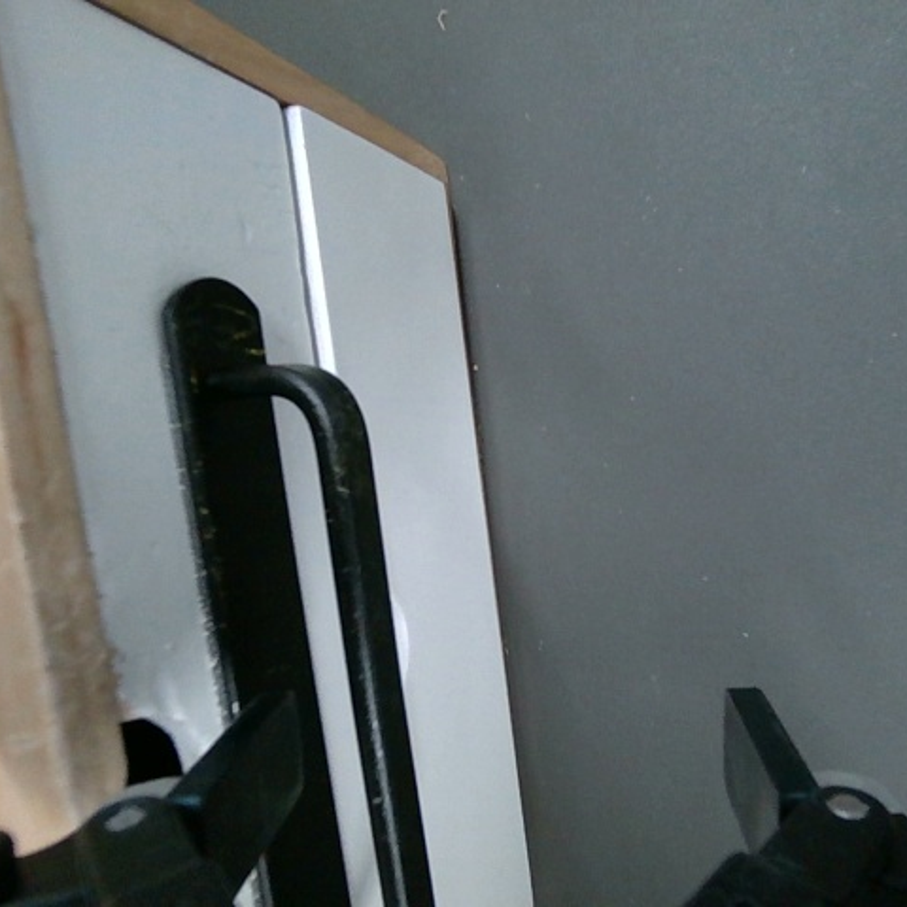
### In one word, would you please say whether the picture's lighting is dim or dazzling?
Dim

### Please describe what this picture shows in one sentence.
Two dark gripper fingers are at the bottom of the view, near a black bar handle on a pale panel with wooden edges, beside a plain grey surface.

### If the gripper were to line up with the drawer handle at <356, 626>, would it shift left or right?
left

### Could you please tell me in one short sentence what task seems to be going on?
The gripper seems to be approaching a black handle, perhaps to pull it.

